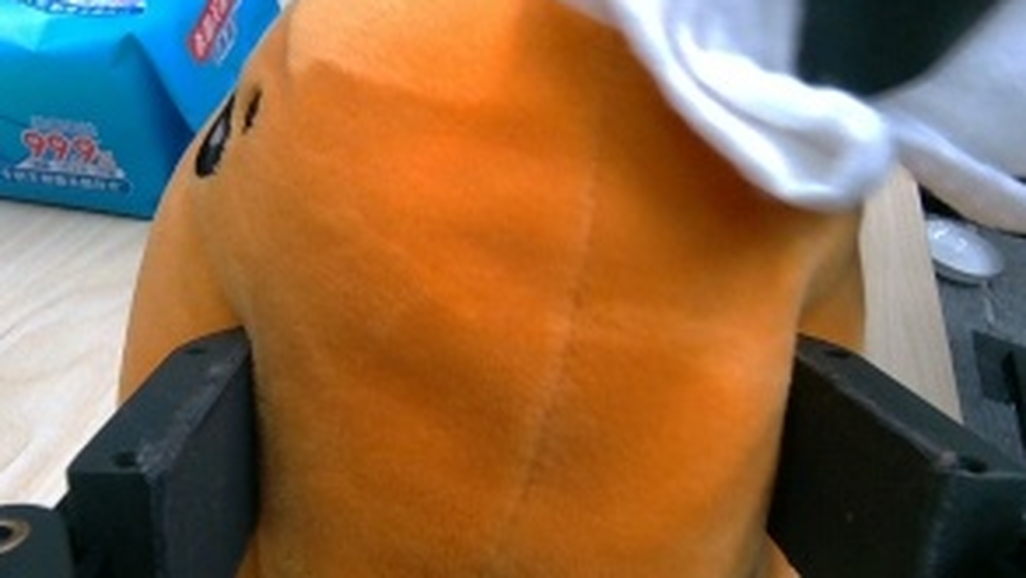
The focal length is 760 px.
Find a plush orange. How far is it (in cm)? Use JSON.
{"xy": [523, 289], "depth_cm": 6.9}
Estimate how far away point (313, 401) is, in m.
0.077
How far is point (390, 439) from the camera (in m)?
0.074
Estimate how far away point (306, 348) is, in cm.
7.7
